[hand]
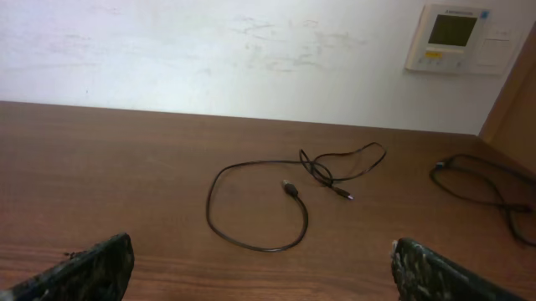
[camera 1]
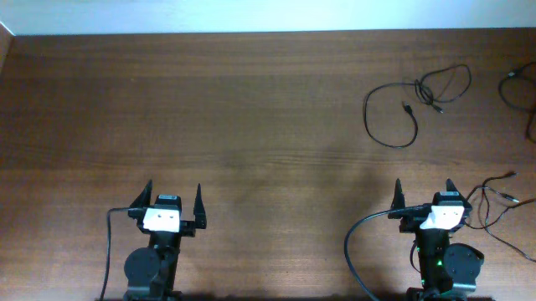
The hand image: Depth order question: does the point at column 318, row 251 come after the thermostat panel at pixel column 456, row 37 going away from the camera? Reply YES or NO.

NO

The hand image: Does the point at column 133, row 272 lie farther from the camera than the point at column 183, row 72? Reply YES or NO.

NO

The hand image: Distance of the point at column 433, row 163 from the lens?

51.8 cm

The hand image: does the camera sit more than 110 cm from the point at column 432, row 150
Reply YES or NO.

NO

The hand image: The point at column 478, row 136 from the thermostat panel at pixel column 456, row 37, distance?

26.6 cm

